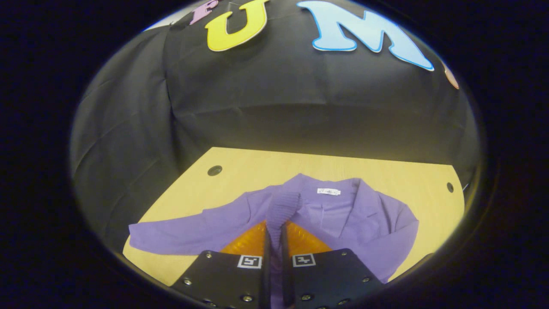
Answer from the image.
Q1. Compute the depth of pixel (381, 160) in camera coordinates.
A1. Somewhere near 34.1 centimetres.

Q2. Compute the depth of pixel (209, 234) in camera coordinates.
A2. Somewhere near 20.9 centimetres.

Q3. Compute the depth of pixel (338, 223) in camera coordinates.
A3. Somewhere near 21.0 centimetres.

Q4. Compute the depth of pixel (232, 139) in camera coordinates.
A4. Somewhere near 52.7 centimetres.

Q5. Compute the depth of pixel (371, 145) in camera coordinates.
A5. Somewhere near 33.0 centimetres.

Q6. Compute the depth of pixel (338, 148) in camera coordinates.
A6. Somewhere near 38.2 centimetres.

